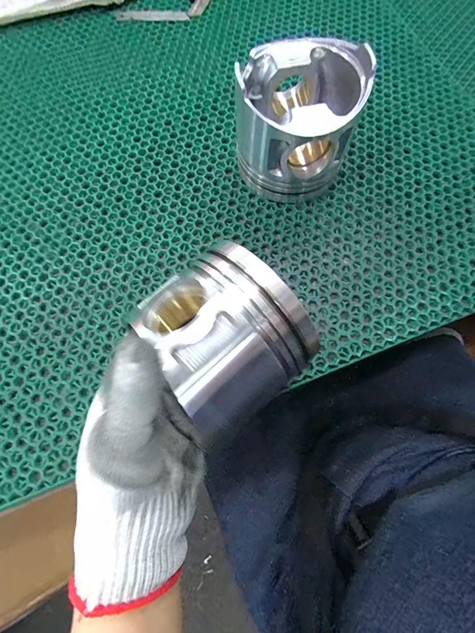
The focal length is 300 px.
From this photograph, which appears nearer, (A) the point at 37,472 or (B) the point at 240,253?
(B) the point at 240,253

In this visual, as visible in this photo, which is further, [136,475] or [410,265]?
[410,265]

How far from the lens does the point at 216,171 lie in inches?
13.34

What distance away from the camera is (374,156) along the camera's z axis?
13.45 inches

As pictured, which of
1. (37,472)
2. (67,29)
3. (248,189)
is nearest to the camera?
(37,472)

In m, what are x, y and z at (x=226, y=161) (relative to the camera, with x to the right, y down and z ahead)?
(-0.012, -0.175, 0.344)

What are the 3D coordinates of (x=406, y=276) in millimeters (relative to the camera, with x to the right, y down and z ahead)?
(167, -39, 301)

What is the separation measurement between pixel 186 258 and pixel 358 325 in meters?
0.180

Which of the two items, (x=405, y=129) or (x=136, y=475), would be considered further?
(x=405, y=129)

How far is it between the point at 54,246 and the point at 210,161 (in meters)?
0.191

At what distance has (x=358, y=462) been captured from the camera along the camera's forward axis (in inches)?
12.80

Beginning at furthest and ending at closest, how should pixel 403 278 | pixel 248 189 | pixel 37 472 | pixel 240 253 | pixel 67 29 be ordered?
pixel 67 29
pixel 248 189
pixel 403 278
pixel 37 472
pixel 240 253

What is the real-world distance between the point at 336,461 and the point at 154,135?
438 millimetres

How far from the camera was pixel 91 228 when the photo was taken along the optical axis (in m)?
0.319

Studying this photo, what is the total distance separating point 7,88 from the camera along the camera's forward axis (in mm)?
376

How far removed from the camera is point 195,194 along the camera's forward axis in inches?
13.03

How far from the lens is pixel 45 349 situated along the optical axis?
0.284 metres

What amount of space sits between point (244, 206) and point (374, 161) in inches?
6.13

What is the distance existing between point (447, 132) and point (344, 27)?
0.674 feet

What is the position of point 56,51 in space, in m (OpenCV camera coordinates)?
(-0.235, -0.343, 0.394)

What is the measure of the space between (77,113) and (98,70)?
2.79 inches

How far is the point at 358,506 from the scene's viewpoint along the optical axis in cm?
27.5

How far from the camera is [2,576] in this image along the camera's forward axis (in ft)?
1.884
